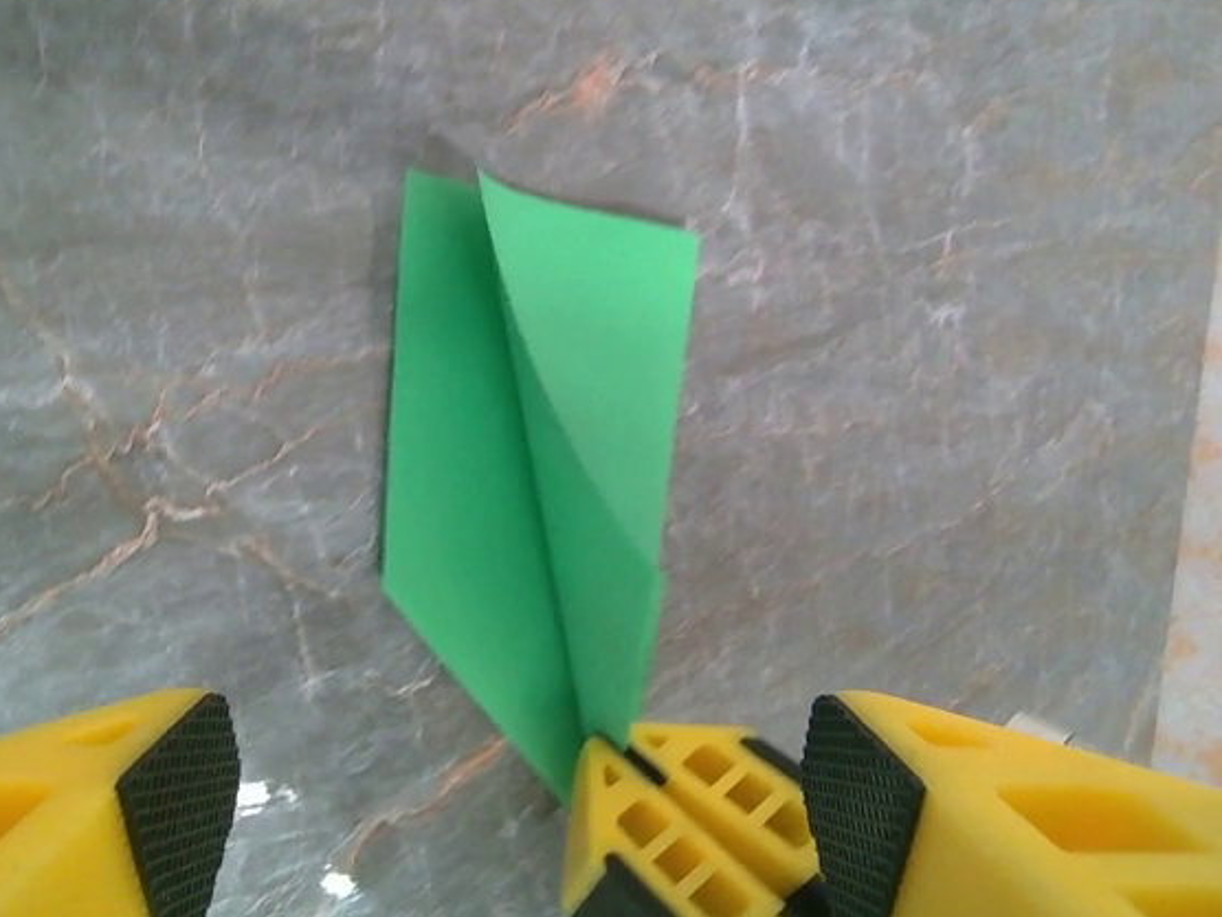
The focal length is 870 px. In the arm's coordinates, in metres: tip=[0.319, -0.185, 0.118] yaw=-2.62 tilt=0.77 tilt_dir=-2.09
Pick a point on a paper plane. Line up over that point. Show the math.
Paper plane: pixel (530, 473)
Spot straight below the gripper: (191, 550)
Error right in the picture ≈ 0.087 m
Error up in the picture ≈ 0.007 m
Picture right, in the arm's axes = (cos(yaw), sin(yaw)) = (cos(-2.62), sin(-2.62)) = (-0.867, -0.498)
Picture up, in the arm's axes = (-sin(yaw), cos(yaw)) = (0.498, -0.867)
Move = error right * picture right + error up * picture up = 0.087 * (-0.867, -0.498) + 0.007 * (0.498, -0.867) = (-0.072, -0.049) m
Goal = tip + move = (0.319, -0.185) + (-0.072, -0.049) = (0.247, -0.234) m
Length of the move = sqrt((-0.072)^2 + (-0.049)^2) = 0.087 m
Lined up before moving (within 0.02 m)? 0.087 >= 0.02, so no
